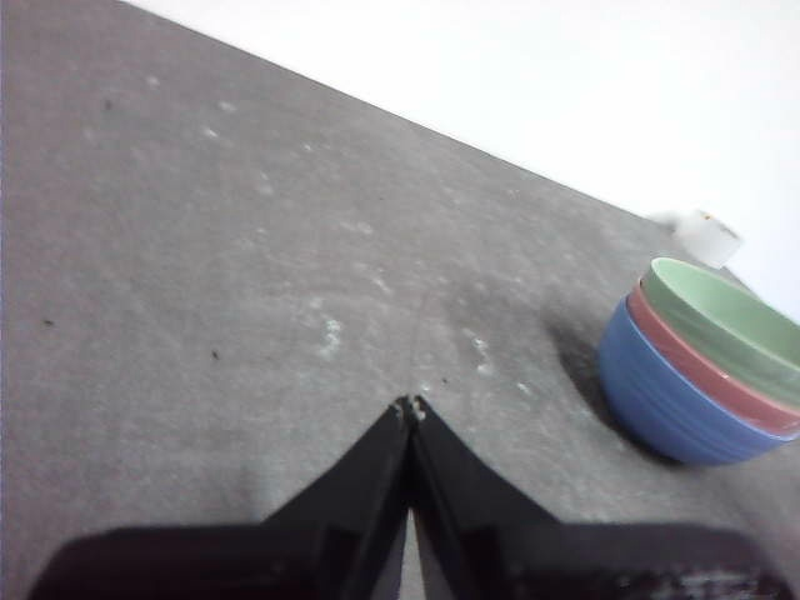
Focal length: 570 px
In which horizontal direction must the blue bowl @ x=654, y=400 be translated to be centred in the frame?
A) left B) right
A)
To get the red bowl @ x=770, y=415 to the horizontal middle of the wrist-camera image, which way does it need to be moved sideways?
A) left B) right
A)
